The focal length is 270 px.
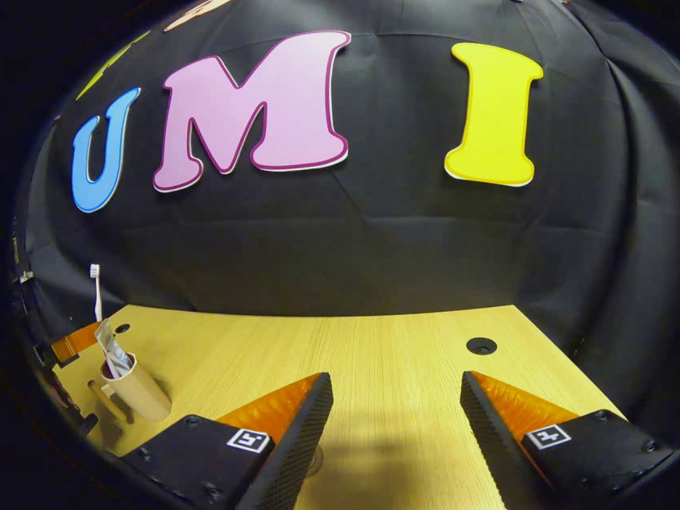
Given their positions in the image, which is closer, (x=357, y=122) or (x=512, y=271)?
(x=357, y=122)

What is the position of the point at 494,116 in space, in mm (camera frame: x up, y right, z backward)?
(260, 231, -307)

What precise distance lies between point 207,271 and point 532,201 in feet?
2.142

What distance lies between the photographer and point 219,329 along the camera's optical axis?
0.510m

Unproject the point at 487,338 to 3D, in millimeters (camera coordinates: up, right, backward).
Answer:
(-168, 254, -379)

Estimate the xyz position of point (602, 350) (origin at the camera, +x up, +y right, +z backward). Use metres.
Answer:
(-0.238, 0.560, -0.308)

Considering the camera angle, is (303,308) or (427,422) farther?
(303,308)

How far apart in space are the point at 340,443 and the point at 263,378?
0.177 metres

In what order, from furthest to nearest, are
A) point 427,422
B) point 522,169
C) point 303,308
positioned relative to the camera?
1. point 303,308
2. point 522,169
3. point 427,422

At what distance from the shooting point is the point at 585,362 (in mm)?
346

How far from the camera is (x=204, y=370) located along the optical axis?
37.0 centimetres

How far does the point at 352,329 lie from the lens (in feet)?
1.573

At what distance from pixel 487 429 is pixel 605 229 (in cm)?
57.2

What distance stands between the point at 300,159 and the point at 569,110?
502 millimetres

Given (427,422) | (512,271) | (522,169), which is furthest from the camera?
(512,271)

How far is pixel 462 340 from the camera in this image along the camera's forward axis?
39.2cm

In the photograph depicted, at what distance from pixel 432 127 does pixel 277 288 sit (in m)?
0.430

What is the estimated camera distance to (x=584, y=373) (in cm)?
33.9

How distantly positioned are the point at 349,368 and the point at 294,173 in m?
0.352

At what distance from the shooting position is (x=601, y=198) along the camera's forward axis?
315 millimetres

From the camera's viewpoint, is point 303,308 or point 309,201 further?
point 303,308

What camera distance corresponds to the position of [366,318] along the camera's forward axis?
51.5 cm

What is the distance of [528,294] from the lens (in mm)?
445
